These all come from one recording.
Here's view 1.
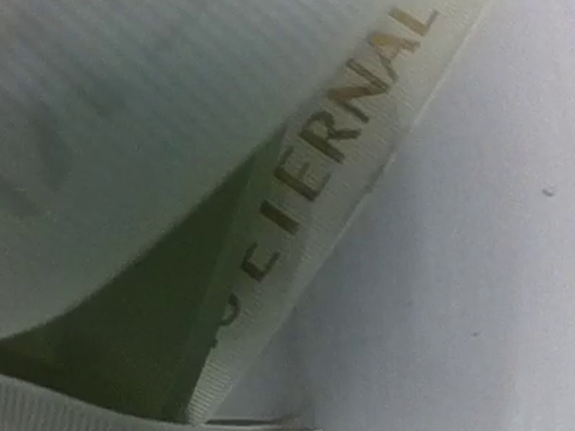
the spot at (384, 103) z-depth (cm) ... 9.1
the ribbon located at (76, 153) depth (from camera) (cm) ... 8.7
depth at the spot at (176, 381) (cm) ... 9.4
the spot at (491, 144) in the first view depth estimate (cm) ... 9.2
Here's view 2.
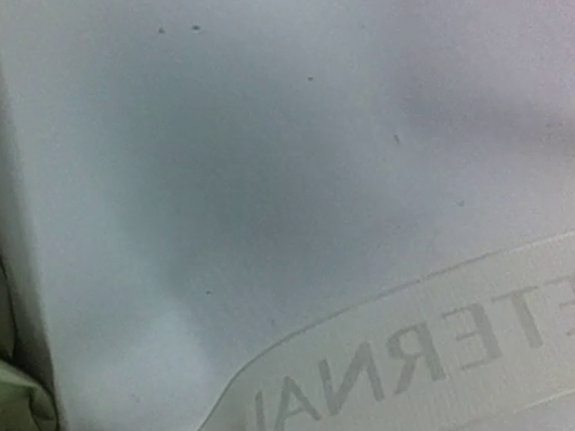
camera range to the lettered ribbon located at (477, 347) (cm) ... 9.9
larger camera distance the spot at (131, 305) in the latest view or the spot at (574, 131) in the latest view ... spot at (131, 305) in the latest view
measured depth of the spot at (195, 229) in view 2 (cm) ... 14.1
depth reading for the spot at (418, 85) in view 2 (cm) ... 10.0
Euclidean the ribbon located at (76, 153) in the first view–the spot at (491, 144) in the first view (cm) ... 7.7
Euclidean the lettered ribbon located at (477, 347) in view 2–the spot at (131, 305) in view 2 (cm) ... 11.1
